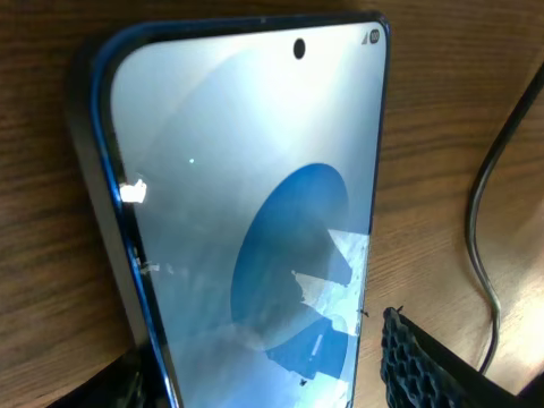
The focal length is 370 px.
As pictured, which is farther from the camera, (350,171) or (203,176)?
(350,171)

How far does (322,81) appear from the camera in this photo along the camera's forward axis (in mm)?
78

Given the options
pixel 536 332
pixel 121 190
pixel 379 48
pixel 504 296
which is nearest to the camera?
pixel 121 190

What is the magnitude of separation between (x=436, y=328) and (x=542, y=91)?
12.5 centimetres

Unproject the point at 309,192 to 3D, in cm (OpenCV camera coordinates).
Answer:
(0.9, -0.3, 8.9)

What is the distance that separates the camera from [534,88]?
14.8 centimetres

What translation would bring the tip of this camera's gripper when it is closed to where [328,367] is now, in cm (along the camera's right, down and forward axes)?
(1.6, 2.2, 2.9)

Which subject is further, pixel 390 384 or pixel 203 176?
pixel 390 384

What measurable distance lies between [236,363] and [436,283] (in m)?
0.116

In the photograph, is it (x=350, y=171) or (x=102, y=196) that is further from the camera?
(x=350, y=171)

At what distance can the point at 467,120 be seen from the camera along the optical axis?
5.22 inches

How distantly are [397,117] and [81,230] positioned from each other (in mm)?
91

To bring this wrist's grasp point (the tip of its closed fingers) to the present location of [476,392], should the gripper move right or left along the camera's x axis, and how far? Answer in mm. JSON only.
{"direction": "right", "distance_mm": 30}

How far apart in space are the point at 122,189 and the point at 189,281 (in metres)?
0.024

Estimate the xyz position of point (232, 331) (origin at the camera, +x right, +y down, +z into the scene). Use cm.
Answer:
(-0.9, 3.1, 8.9)

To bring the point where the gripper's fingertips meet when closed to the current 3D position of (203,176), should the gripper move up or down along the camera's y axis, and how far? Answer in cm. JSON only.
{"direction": "up", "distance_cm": 3.9}

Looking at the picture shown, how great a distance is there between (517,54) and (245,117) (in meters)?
0.124

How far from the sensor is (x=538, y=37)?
139 mm

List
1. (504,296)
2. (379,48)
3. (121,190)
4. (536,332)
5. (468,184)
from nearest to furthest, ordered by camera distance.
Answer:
(121,190), (379,48), (468,184), (504,296), (536,332)

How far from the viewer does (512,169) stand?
0.169 m

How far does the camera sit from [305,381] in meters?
0.117

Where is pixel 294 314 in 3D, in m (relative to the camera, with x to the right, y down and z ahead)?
(0.006, 0.031, 0.102)

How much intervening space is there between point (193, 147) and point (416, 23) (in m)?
0.076

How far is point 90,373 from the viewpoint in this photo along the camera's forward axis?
8.7 cm

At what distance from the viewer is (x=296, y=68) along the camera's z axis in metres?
0.073

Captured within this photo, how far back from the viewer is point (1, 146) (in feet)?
0.204

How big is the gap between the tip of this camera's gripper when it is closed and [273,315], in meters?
0.006
